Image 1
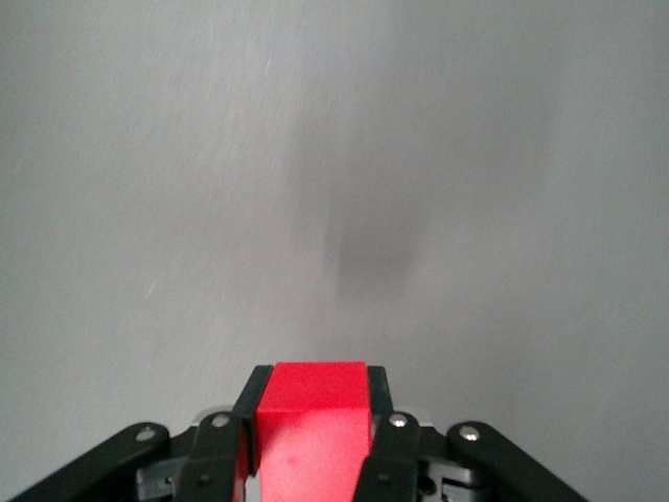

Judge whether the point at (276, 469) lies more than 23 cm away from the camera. nope
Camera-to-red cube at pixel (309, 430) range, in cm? 12.1 cm
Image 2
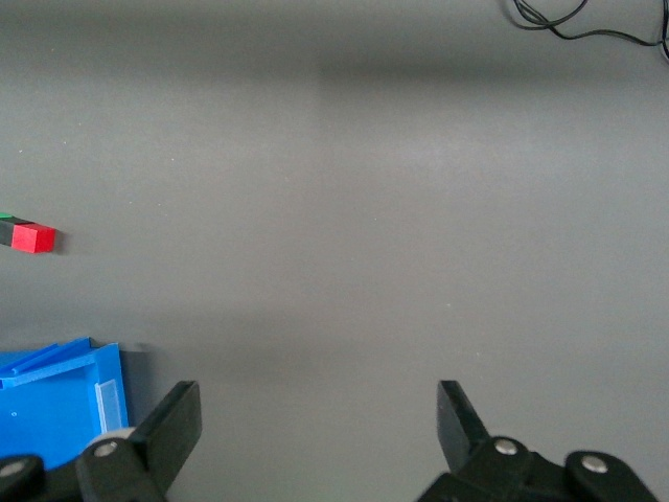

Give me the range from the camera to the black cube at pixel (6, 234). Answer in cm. 59.1 cm
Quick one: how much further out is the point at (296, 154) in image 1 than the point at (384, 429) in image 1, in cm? 11.6 cm
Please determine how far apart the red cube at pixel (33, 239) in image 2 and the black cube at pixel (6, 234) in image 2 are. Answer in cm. 4.6 cm
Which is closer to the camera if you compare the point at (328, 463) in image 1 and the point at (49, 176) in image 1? the point at (328, 463) in image 1
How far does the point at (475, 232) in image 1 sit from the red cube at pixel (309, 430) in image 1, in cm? 16.0 cm
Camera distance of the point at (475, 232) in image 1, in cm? 23.7 cm
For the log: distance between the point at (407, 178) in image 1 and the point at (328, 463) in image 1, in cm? 15.9 cm
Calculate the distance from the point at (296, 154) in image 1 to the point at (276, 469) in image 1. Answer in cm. 16.2 cm
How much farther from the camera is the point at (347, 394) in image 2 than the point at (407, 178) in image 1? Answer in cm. 38.9 cm
